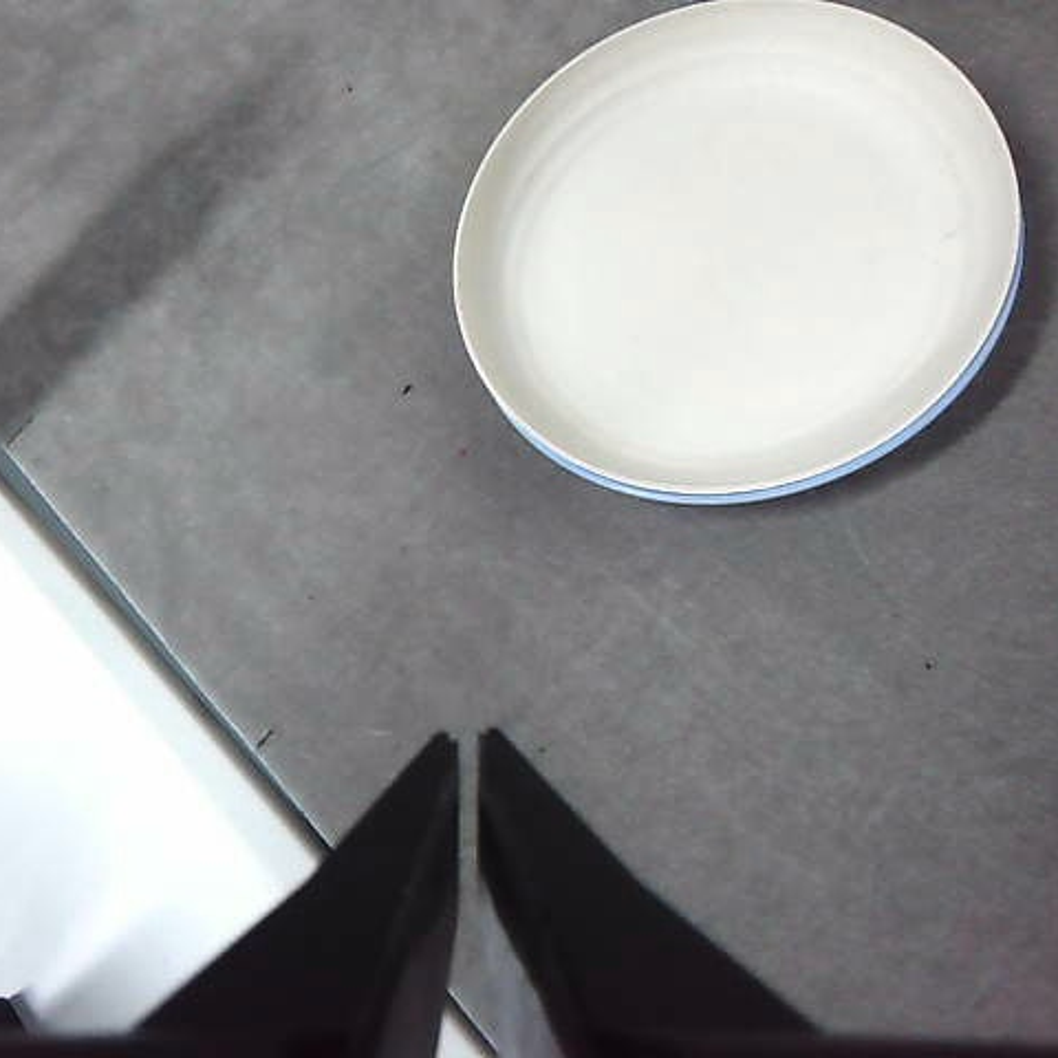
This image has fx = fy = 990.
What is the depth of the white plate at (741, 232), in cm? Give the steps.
Physical span ≈ 20.5 cm
Edges: (455, 251), (1019, 251)
Apparent span = 1019 - 455 = 564 px
Depth = focal length * physical span / apparent span = 990 * 20.5 / 564 = 36.0 cm
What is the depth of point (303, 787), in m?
0.383
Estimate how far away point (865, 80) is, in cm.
38.4
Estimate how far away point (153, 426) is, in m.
0.473
